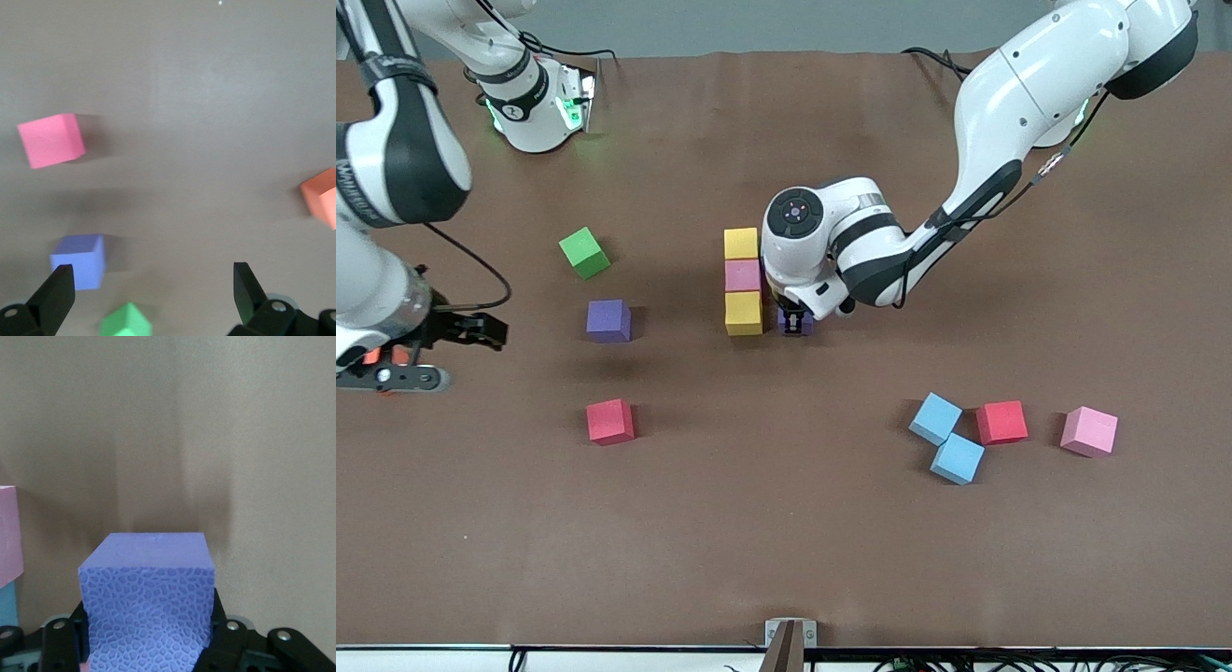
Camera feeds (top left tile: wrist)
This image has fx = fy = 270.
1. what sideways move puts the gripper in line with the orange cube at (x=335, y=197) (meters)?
0.249 m to the right.
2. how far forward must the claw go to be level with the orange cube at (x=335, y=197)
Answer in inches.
8.7 in.
